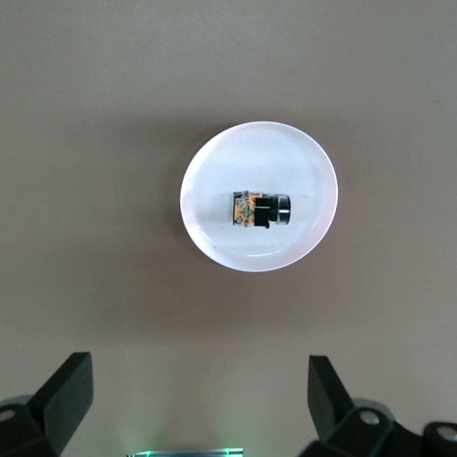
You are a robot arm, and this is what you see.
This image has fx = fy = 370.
(1) How much should the claw move across and up or down to aim at the orange switch at (258,209)? Use cm. Format: JSON Use signs: + is right and down.
Solution: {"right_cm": 4.7, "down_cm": -5.3}
(2) In the picture from the camera on the wrist, what's the up/down difference between the pale pink plate at (254,152) and the gripper's direction line? Use cm. Format: JSON Count down as positive.
Solution: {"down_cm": -11.7}
(3) Along the gripper's pointing direction, would the pale pink plate at (254,152) lie beyond a 10 centimeters advance? Format: JSON
Solution: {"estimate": true}
(4) How far is the orange switch at (258,209) beyond where the jaws currently end, along the gripper axis? Use cm. Format: JSON
Solution: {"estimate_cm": 25.4}
